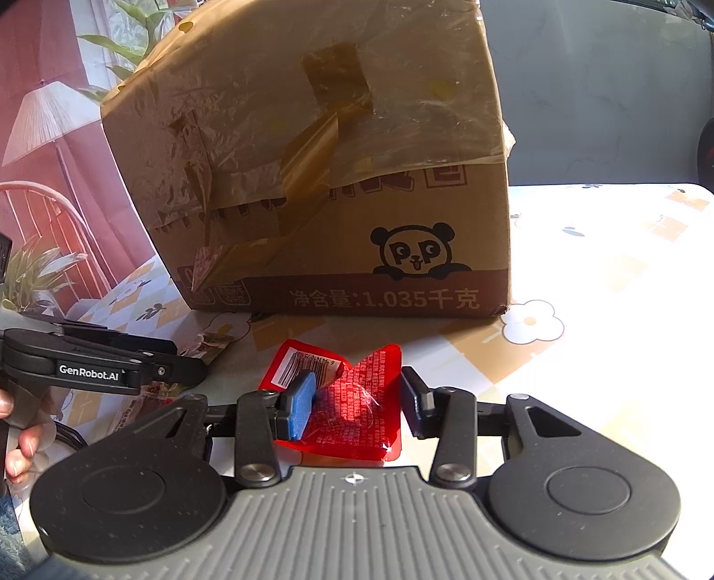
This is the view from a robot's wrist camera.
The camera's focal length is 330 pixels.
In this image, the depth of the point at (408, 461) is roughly 12 cm.
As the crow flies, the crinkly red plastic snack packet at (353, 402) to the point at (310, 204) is 10 cm.
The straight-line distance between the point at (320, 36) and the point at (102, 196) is 59 cm.
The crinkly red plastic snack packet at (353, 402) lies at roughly 13 cm from the camera.
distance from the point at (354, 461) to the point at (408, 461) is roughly 2 cm
